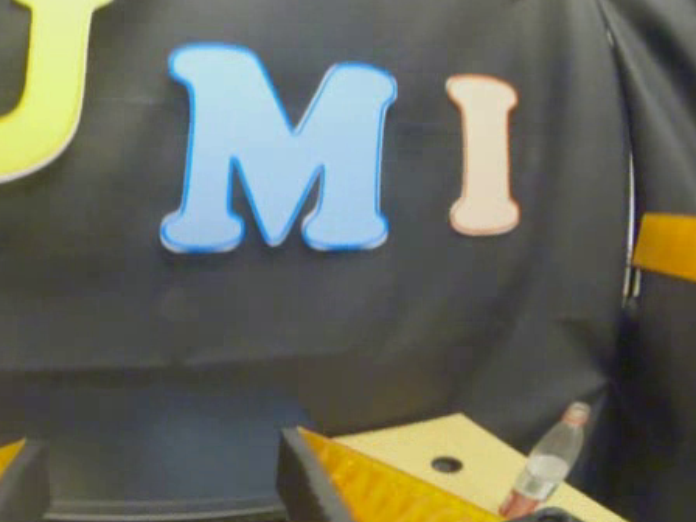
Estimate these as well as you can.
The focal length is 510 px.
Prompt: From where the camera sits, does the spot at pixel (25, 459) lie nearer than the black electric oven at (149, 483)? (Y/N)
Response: Y

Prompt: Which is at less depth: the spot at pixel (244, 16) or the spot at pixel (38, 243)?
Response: The spot at pixel (38, 243)

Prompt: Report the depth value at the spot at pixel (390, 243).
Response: Approximately 79.0 cm

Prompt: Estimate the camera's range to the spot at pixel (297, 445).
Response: Approximately 14.8 cm

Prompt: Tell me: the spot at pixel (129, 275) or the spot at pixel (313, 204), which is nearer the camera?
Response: The spot at pixel (129, 275)

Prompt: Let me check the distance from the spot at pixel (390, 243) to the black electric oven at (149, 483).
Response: Approximately 54.9 cm

